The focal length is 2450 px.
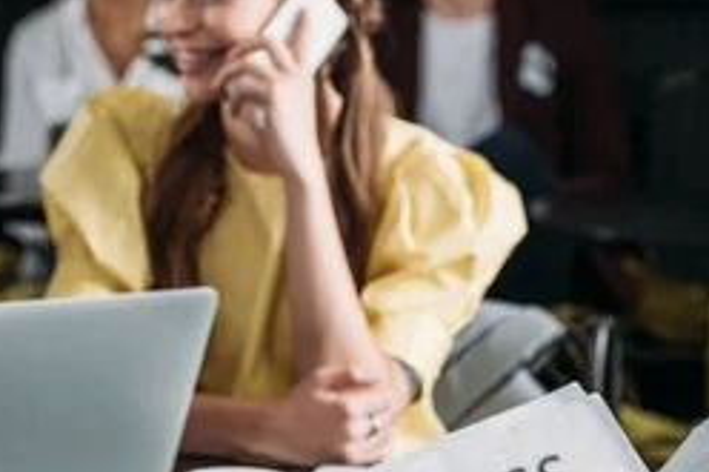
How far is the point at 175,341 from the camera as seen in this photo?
7.64 ft

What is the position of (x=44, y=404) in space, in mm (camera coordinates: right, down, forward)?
(-290, 158, 2286)

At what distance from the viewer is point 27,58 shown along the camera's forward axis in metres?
6.02

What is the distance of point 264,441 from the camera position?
2587 millimetres

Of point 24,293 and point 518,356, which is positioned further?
point 24,293

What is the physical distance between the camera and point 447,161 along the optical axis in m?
3.01

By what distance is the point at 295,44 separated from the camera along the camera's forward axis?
2910 millimetres

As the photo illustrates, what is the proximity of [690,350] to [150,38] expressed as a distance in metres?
1.40

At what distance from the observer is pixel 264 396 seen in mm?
2908

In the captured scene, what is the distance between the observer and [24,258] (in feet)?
18.1

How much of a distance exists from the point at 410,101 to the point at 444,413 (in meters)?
3.27

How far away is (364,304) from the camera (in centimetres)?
289

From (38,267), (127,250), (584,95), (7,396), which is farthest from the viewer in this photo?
(584,95)

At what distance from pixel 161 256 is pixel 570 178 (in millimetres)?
3434

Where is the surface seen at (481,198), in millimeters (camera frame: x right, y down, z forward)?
(157, -46, 3029)

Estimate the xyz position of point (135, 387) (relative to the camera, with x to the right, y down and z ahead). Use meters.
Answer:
(-0.21, 0.14, 2.34)

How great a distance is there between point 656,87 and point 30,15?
172 centimetres

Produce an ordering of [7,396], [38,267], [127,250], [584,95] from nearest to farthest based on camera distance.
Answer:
[7,396], [127,250], [38,267], [584,95]

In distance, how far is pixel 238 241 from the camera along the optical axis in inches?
117

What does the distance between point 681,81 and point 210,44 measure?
155 inches

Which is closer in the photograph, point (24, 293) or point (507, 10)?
point (24, 293)

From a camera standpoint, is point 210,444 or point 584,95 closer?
point 210,444

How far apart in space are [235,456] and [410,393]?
0.91 feet
